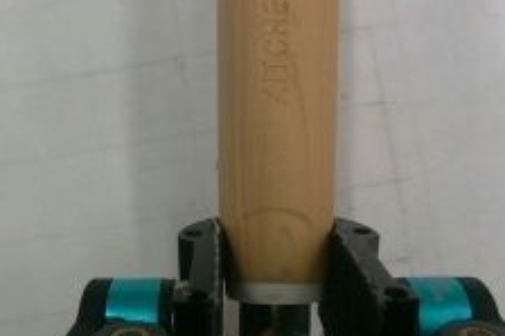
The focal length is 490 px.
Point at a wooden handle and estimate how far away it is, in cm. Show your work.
Position in the image: (278, 10)
Opposite edges: (219, 137), (334, 137)
Apparent span = 334 - 219 = 115 px
Real span: about 1.8 cm
Depth = focal length * real span / apparent span = 490 * 1.8 / 115 = 7.7 cm
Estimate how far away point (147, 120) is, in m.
0.120
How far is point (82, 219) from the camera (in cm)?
12.0
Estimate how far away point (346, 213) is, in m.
0.118
